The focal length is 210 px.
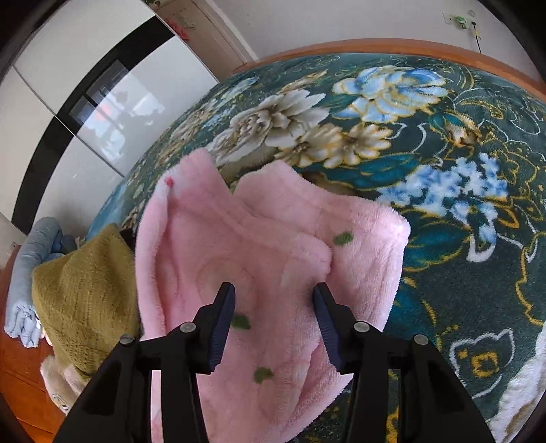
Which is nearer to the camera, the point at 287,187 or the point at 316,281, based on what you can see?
the point at 316,281

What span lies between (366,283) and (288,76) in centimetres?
53.6

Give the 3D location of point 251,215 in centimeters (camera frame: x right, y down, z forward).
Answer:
(-1.5, -1.4, 15.4)

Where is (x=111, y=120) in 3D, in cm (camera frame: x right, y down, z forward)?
(-113.7, -80.5, 98.4)

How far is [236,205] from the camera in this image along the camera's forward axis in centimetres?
15.7

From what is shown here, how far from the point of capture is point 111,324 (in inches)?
8.63

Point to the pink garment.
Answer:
(273,245)

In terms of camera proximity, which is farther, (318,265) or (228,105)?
(228,105)

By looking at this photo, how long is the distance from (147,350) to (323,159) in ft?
0.722

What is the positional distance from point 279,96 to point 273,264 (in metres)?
0.390

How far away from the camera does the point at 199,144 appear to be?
17.89 inches

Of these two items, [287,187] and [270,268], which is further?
[287,187]

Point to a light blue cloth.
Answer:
[24, 317]

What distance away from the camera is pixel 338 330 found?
7.6 cm

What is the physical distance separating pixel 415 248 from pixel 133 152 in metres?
1.681

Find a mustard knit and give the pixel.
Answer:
(82, 290)

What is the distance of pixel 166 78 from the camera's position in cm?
103.4

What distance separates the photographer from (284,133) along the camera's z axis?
279 millimetres

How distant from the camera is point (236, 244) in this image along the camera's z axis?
146mm

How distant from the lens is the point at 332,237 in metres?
0.132
